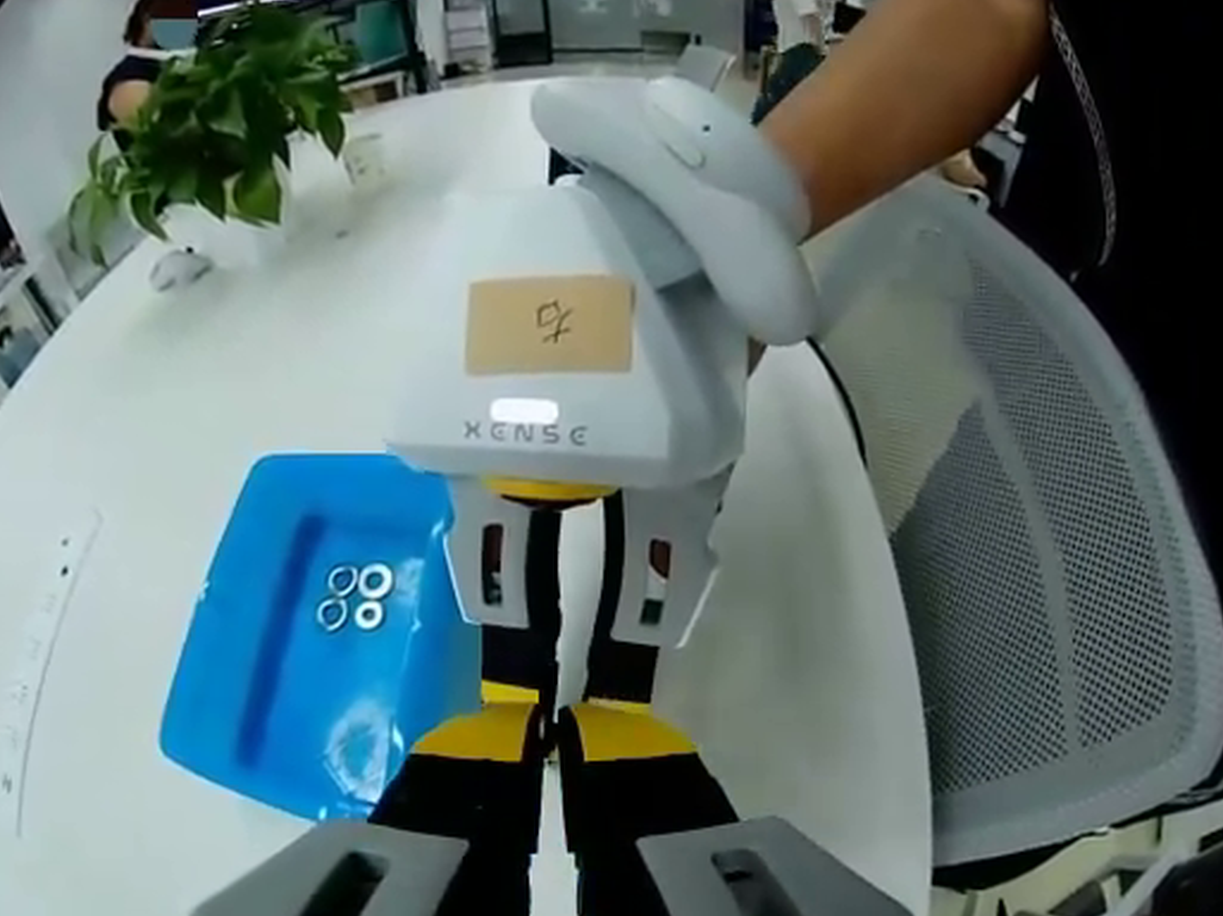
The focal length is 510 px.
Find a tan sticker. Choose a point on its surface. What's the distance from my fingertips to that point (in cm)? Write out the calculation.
Where the fingertips would meet: at (564, 712), depth ~ 11.6 cm
Tan sticker: at (530, 325), depth ~ 7.3 cm
Ahead = object depth - fingertip depth = 7.3 - 11.6 = -4.3 cm
Right of the fingertips ~ -0.6 cm
Down from the fingertips ~ -8.1 cm
Distance = sqrt(ahead**2 + right**2 + down**2) = sqrt((-4.3)**2 + (-0.6)**2 + (-8.1)**2) = 9.2 cm
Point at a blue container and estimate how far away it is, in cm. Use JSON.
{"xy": [296, 714], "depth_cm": 20.7}
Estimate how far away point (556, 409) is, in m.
0.072
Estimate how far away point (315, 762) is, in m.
0.192
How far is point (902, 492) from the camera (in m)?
0.342
